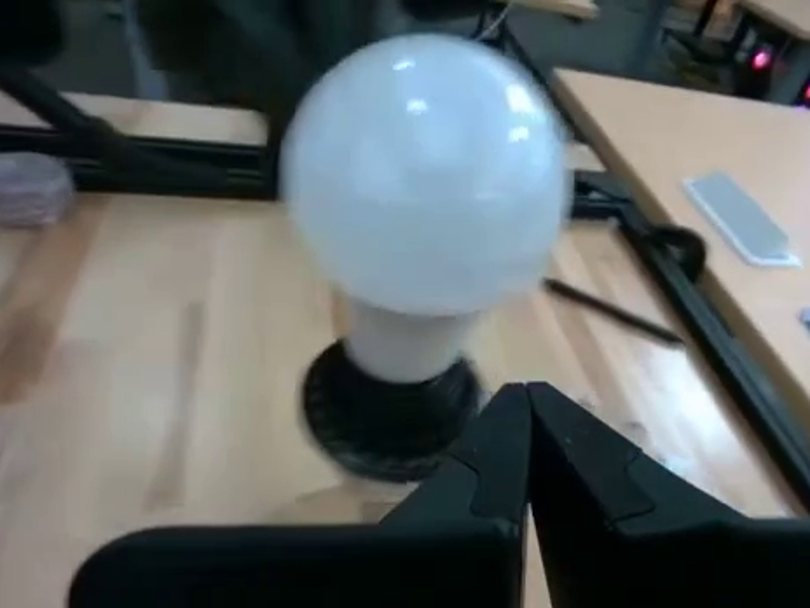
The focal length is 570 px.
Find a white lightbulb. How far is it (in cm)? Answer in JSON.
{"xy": [426, 180], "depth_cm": 9.7}
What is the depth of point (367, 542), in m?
0.035
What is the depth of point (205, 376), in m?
0.383
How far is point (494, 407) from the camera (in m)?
0.091
